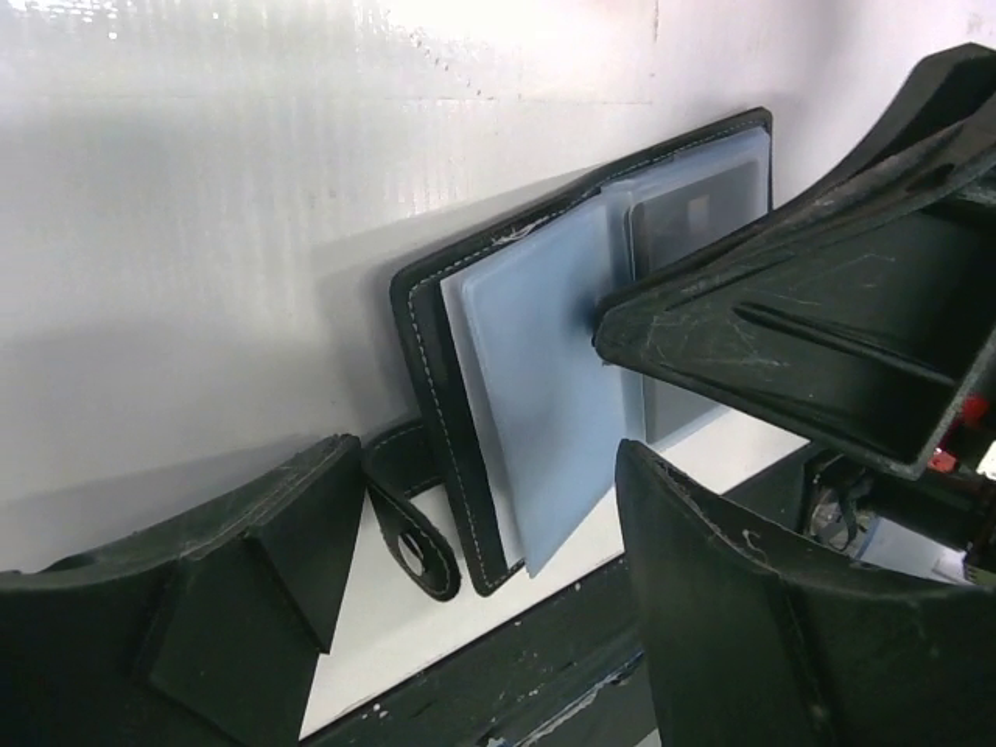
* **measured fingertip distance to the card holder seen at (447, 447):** 0.9 centimetres
